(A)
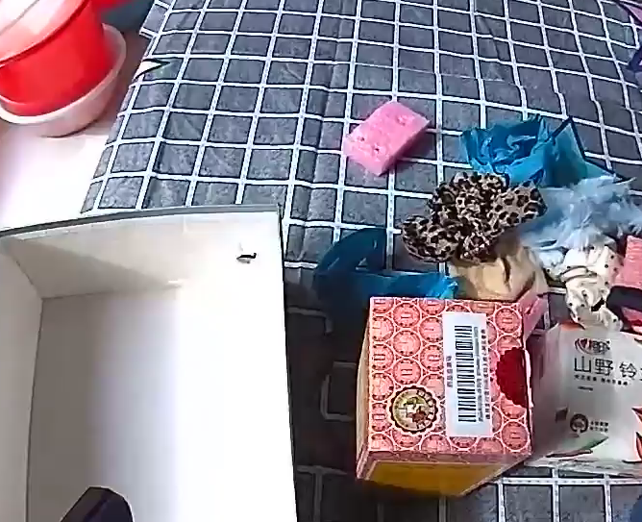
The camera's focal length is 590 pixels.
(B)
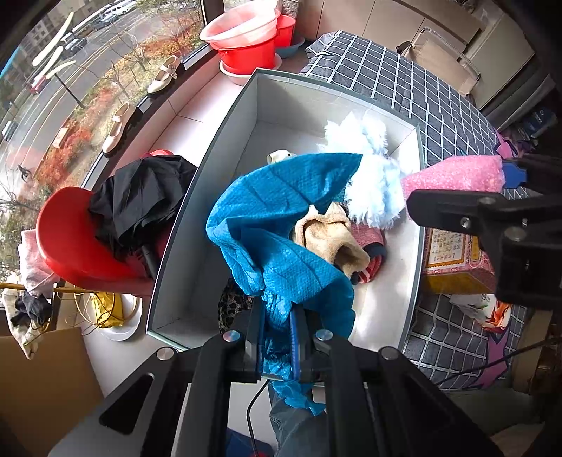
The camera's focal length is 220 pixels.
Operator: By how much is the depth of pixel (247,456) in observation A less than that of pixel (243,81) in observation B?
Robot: 51.0cm
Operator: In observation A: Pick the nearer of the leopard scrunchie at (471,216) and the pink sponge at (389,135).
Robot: the leopard scrunchie
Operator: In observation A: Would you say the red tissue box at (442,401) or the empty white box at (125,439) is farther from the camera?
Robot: the empty white box
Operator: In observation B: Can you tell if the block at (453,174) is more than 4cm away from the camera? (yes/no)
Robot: yes
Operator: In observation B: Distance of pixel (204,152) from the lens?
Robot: 88.0cm
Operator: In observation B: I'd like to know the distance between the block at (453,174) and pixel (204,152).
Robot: 97.3cm
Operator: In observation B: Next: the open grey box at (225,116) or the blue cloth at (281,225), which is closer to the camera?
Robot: the blue cloth
